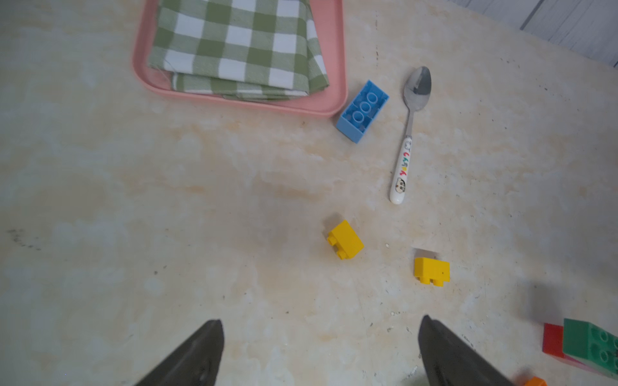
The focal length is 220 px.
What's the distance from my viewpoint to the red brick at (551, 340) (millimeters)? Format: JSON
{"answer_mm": 298}
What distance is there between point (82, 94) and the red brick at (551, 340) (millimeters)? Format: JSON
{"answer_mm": 639}
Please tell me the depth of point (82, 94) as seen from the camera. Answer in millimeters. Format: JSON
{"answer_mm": 225}
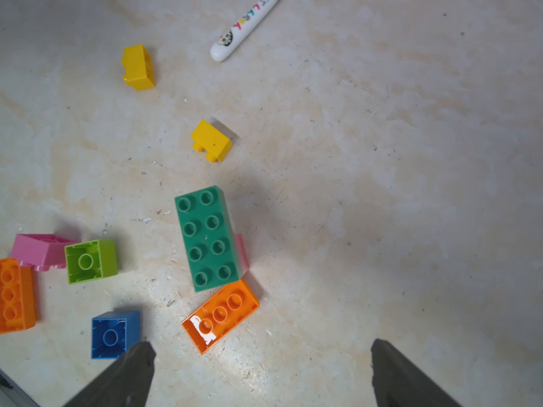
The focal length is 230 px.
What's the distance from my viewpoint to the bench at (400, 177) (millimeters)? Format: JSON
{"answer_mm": 211}
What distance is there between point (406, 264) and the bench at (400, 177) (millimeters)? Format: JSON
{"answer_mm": 72}
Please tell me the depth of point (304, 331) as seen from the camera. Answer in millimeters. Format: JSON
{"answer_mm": 198}
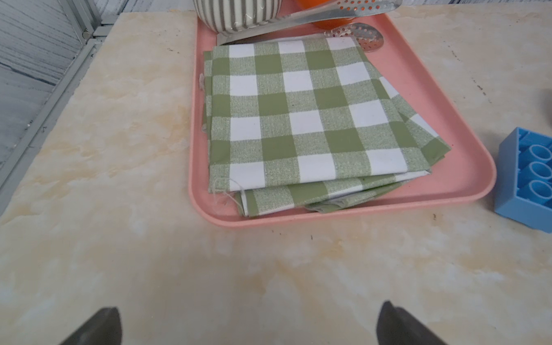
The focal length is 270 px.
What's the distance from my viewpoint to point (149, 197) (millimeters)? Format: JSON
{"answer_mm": 198}
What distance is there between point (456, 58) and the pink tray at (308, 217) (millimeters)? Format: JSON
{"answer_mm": 253}
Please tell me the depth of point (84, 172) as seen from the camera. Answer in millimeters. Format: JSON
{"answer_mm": 208}
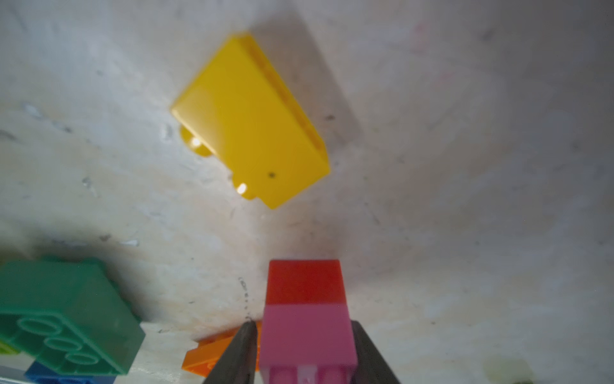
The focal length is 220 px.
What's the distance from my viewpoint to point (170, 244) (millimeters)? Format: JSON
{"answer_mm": 92}
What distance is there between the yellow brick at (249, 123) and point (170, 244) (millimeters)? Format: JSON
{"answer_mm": 70}
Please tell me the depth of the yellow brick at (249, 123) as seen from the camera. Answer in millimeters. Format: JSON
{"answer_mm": 49}
